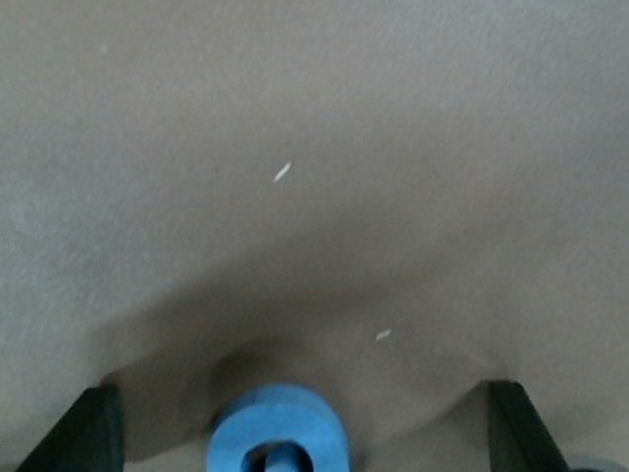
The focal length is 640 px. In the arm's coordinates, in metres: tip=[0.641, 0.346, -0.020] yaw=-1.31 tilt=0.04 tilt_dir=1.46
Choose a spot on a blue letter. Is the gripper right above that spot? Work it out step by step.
Blue letter: pixel (279, 464)
Going straight down, the gripper lands at: (305, 396)
Offset right in the image ≈ -0.003 m
Offset up in the image ≈ -0.003 m
Image right, in the arm's axes = (cos(yaw), sin(yaw)) = (cos(-1.31), sin(-1.31)) = (0.258, -0.966)
Image up, in the arm's axes = (-sin(yaw), cos(yaw)) = (0.966, 0.258)
Move = offset right × image right + offset up × image up = -0.003 × (0.258, -0.966) + (-0.003) × (0.966, 0.258) = (-0.004, 0.002) m
New position = tip + move = (0.641, 0.346) + (-0.004, 0.002) = (0.637, 0.348) m
Length of the move = √((-0.004)² + 0.002²) = 0.004 m
Lined up (within 0.02 m)? 0.004 < 0.02, so yes
